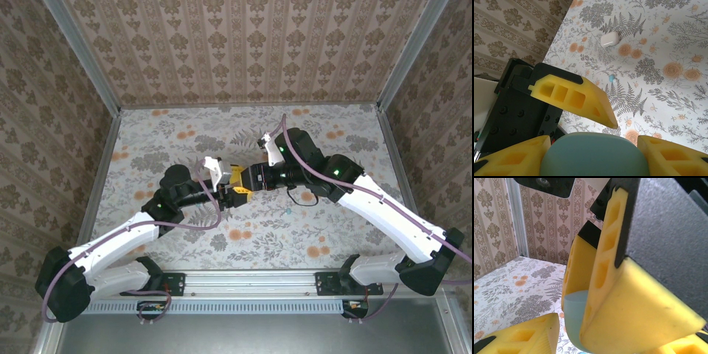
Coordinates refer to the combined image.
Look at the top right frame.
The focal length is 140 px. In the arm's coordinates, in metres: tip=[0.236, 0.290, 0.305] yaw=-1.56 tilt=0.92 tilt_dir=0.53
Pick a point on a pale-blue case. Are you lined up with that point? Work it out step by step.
Pale-blue case: pixel (595, 155)
Spot straight below the gripper: (593, 142)
Offset right in the image ≈ 0.011 m
Offset up in the image ≈ -0.005 m
Image right, in the arm's axes = (cos(yaw), sin(yaw)) = (cos(-1.56), sin(-1.56)) = (0.011, -1.000)
Image up, in the arm's axes = (-sin(yaw), cos(yaw)) = (1.000, 0.011)
Move = offset right · image right + offset up · image up = 0.011 · (0.011, -1.000) + (-0.005) · (1.000, 0.011) = (-0.005, -0.011) m
Goal = tip + move = (0.236, 0.290) + (-0.005, -0.011) = (0.231, 0.279) m
Distance to move = √((-0.005)² + (-0.011)²) = 0.012 m
Lined up (within 0.02 m)? 0.012 < 0.02, so yes
